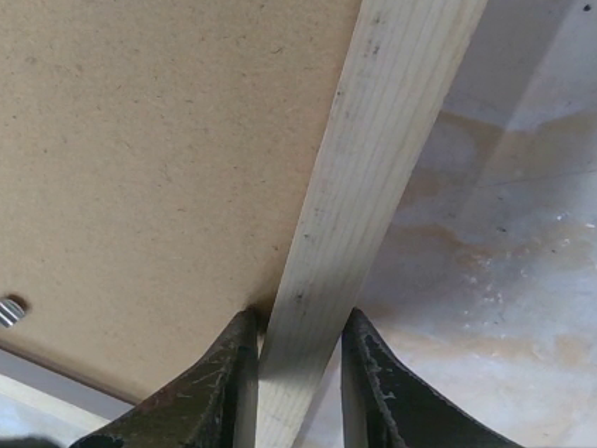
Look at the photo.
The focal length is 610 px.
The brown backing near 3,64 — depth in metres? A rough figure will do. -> 0.13 meters
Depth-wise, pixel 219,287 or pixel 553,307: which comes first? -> Pixel 553,307
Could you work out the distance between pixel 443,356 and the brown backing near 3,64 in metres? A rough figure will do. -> 0.12 meters
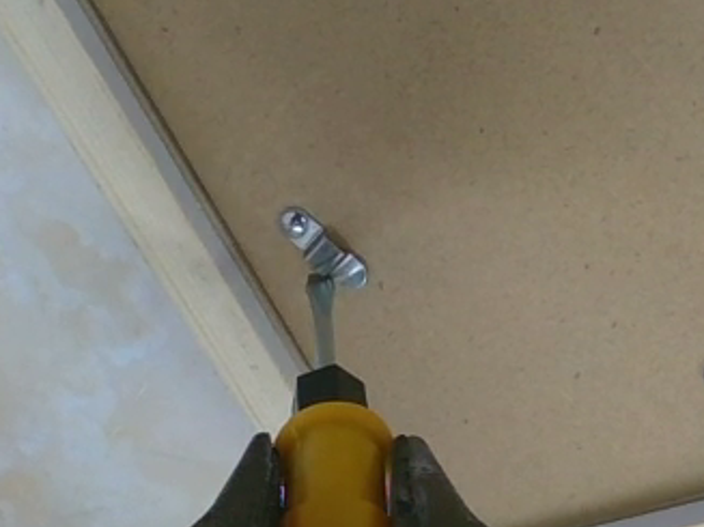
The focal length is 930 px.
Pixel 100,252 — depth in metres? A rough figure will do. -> 0.23 meters
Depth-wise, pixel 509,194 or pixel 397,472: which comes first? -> Pixel 397,472
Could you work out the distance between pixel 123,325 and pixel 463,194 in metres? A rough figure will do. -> 0.10 meters
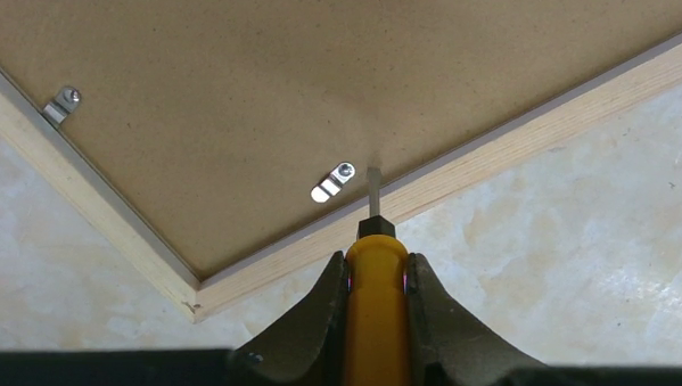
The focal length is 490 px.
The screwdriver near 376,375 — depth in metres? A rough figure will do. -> 0.10 meters
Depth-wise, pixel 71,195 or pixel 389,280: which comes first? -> Pixel 389,280
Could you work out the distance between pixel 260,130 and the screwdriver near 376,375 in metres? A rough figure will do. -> 0.13 meters
